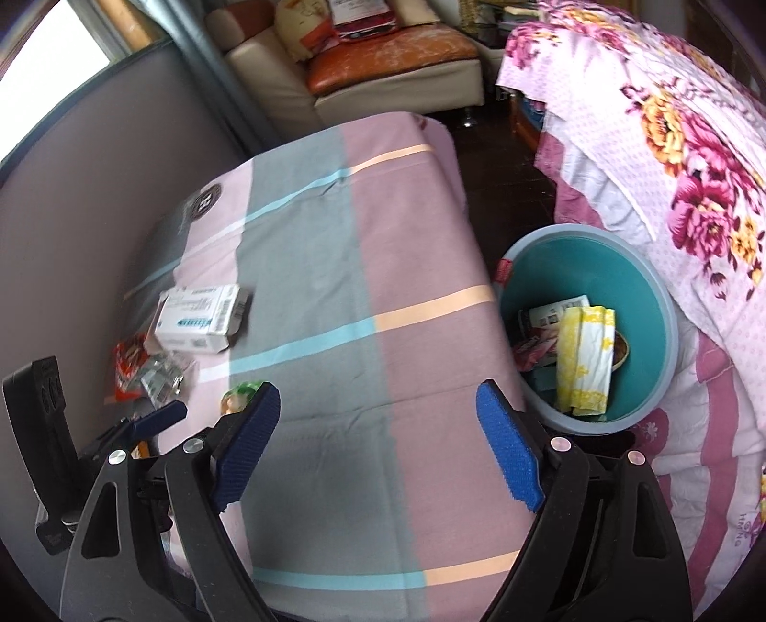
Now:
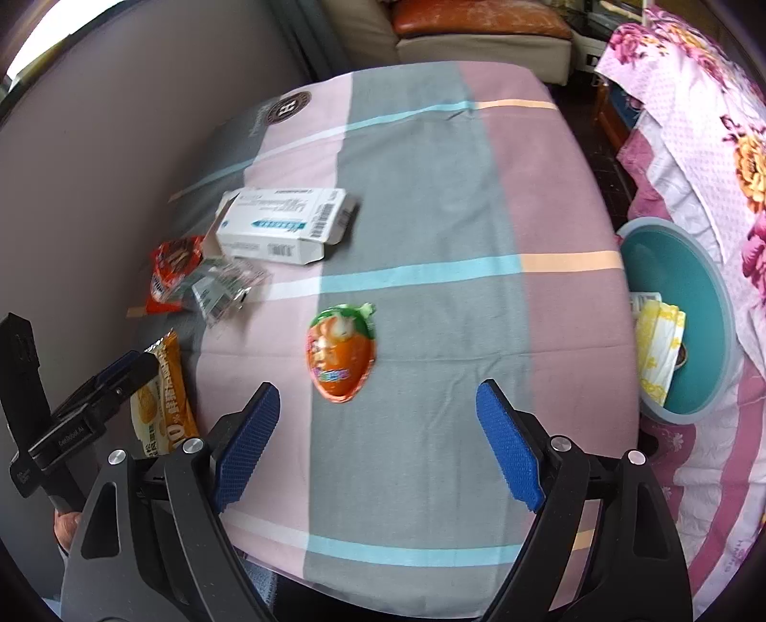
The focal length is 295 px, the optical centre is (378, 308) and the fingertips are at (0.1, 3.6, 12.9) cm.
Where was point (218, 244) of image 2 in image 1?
[158, 341]
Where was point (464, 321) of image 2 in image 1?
[331, 385]
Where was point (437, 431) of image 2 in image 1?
[322, 479]
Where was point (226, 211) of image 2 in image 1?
[160, 313]
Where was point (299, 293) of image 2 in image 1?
[217, 376]
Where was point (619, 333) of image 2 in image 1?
[484, 369]
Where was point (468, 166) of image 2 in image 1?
[334, 239]
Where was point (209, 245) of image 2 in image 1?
[151, 342]
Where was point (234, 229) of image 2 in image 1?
[166, 328]
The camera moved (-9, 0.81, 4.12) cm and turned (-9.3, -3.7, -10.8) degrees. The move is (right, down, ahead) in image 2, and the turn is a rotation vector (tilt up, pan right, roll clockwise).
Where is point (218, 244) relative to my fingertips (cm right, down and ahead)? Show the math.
In image 1: (158, 341)
Lens distortion: too large to triangulate
Depth by eye ≈ 26.2 cm
Right of the camera ≈ -16.3 cm
Down from the camera ≈ -6.5 cm
From the fingertips = (right, down, depth) - fingertips = (-16.3, -6.5, 26.2) - (0.1, 3.6, 12.9) = (-16.4, -10.1, 13.3) cm
Between the fingers? no
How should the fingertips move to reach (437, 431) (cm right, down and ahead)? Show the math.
In image 1: (322, 479)
Lens distortion: too large to triangulate
Depth by eye ≈ 17.8 cm
Right of the camera ≈ 3.8 cm
Down from the camera ≈ 8.0 cm
From the fingertips = (right, down, depth) - fingertips = (3.8, 8.0, 17.8) - (0.1, 3.6, 12.9) = (3.7, 4.4, 4.9) cm
Between the fingers? no
